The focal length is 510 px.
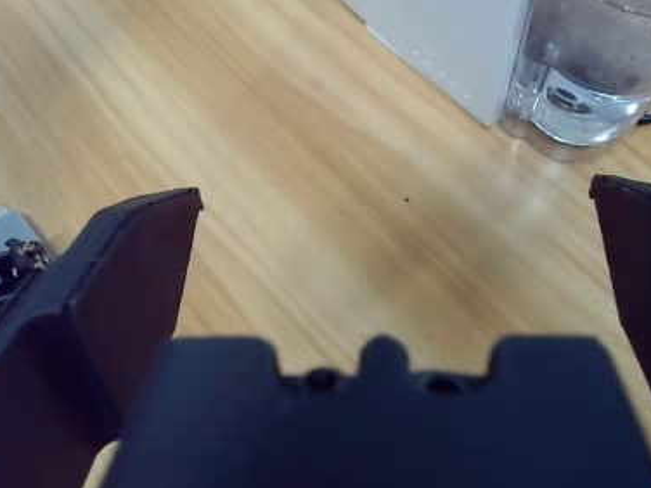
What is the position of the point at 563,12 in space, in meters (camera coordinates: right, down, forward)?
(0.102, -0.100, 0.207)

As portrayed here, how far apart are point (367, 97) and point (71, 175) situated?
0.713 ft

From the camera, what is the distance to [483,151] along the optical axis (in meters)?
0.330

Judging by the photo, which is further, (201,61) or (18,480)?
(201,61)

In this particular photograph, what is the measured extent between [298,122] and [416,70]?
0.299 feet

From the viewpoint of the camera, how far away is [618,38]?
202mm

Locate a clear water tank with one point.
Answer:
(629, 35)

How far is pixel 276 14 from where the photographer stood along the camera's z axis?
0.391 metres

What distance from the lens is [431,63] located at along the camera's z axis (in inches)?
12.81

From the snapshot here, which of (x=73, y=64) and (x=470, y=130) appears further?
(x=73, y=64)

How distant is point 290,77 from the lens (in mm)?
373

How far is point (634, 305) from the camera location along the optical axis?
96mm

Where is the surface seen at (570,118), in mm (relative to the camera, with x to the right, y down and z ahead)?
(139, -71, 276)

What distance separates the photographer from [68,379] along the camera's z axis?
0.084 m

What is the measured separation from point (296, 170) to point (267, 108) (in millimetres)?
55

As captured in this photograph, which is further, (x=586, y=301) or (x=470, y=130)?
(x=470, y=130)

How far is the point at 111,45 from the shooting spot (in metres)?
0.411
